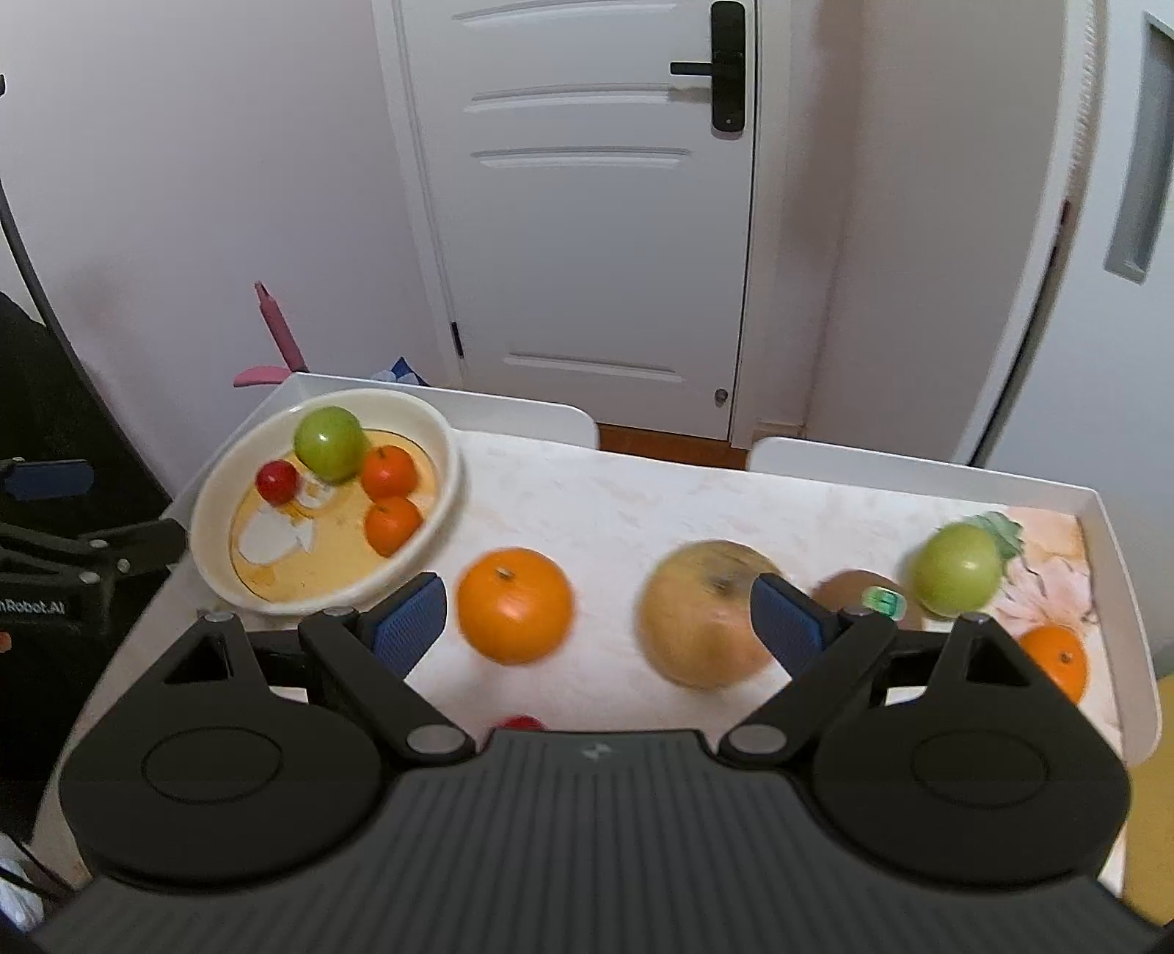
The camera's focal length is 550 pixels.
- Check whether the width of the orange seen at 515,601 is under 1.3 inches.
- No.
